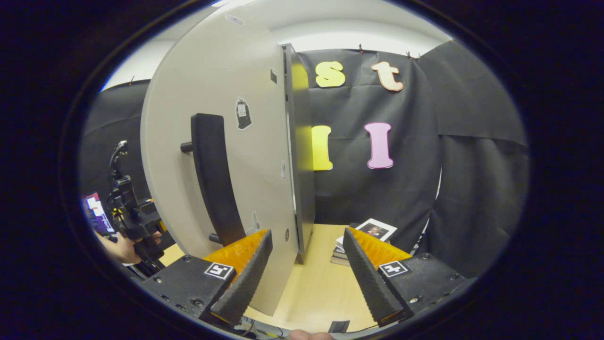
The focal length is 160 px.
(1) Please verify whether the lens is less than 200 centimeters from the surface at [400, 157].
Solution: yes
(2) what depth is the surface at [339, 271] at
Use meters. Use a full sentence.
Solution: From the viewpoint of this photo, the surface at [339, 271] is 0.479 meters away.
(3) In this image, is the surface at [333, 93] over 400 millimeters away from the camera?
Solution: yes
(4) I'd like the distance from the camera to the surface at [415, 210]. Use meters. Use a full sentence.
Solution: The camera sees the surface at [415, 210] at a depth of 0.846 meters.
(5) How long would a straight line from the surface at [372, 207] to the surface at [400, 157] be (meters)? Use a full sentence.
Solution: The straight-line distance between the surface at [372, 207] and the surface at [400, 157] is 0.411 meters.
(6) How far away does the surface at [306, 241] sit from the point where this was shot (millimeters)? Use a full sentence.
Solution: The surface at [306, 241] is at a depth of 538 millimeters.
